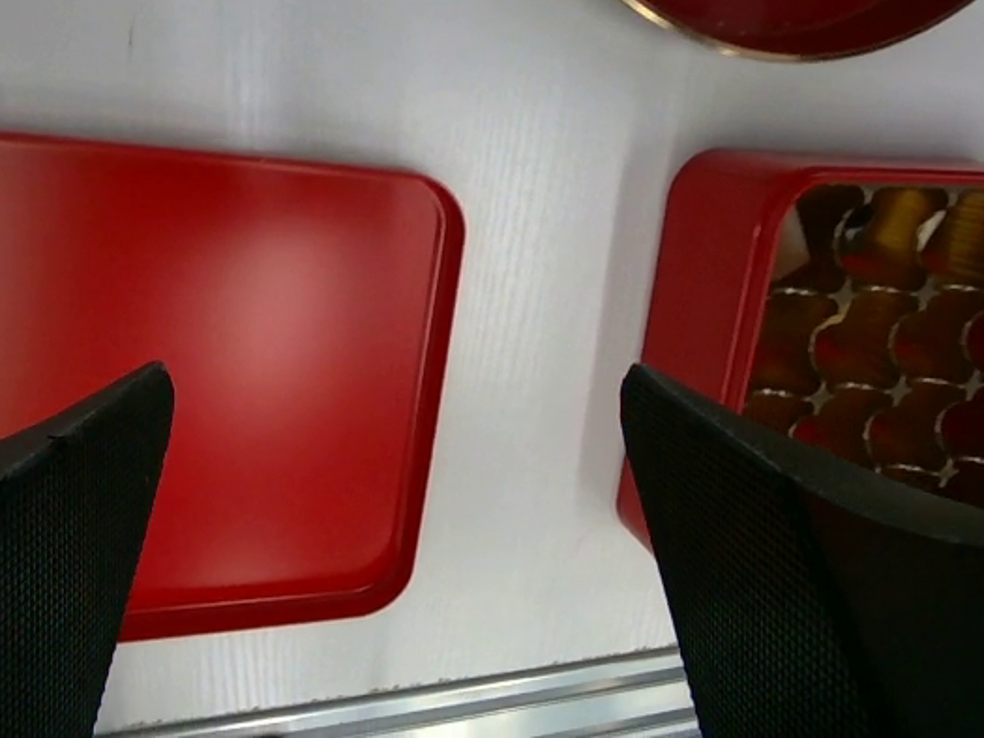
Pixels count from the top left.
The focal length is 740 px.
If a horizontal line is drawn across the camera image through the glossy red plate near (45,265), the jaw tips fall below it.
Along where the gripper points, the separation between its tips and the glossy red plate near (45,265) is 3.1 inches.
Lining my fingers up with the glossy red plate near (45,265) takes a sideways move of 4.5 inches left.
